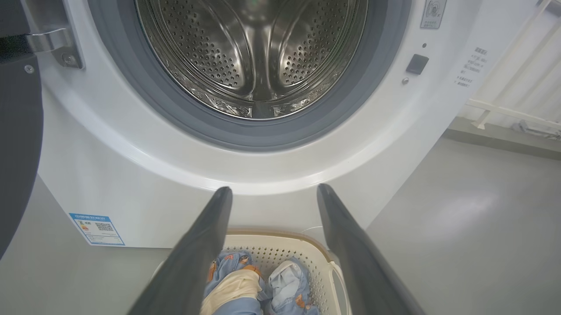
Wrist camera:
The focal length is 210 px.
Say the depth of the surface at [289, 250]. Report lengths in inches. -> 17.5 inches
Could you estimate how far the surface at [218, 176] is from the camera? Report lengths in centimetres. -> 35.8 centimetres
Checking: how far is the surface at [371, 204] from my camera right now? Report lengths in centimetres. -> 42.5 centimetres
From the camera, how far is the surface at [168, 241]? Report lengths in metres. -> 0.443 metres
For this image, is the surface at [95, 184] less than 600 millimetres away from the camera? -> yep
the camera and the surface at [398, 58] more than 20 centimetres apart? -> yep
